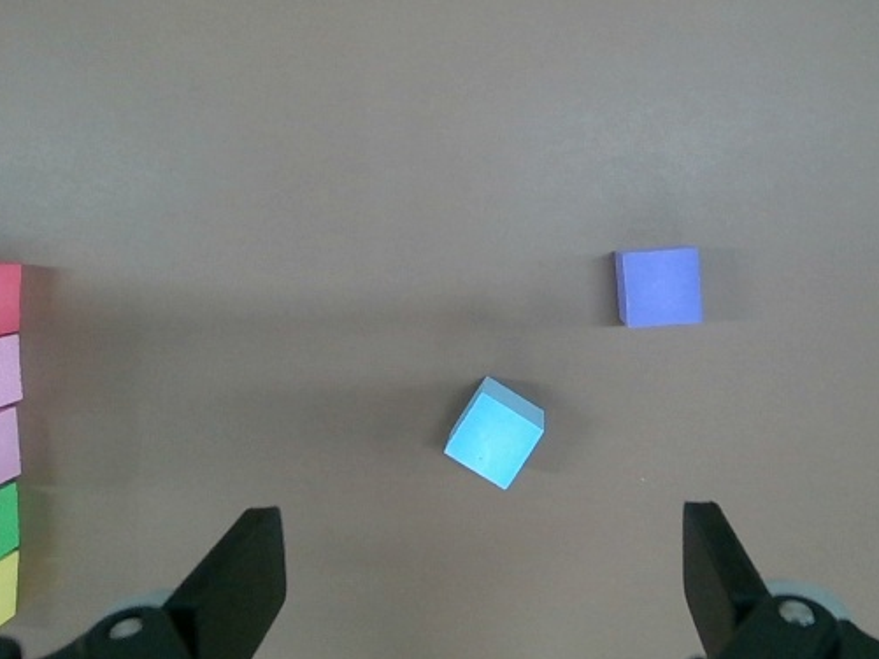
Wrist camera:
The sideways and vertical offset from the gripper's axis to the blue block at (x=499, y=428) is 0.4 in to the left and 4.4 in down.
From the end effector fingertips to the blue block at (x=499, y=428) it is 15.2 in.
